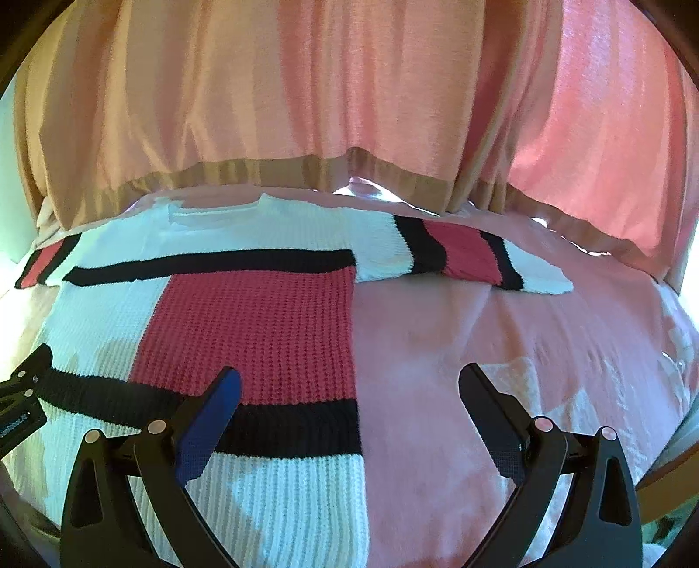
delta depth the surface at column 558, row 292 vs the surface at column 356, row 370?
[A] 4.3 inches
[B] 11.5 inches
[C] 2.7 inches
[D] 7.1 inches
A
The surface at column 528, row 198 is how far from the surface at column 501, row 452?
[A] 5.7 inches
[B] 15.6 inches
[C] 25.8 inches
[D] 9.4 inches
C
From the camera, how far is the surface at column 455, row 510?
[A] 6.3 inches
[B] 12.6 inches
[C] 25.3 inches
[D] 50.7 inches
A
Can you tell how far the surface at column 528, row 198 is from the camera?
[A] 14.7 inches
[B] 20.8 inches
B
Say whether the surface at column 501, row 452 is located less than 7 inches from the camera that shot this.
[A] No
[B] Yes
B
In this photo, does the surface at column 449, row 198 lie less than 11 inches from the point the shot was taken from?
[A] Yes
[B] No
B
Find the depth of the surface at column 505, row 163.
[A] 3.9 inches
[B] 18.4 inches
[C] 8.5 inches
B
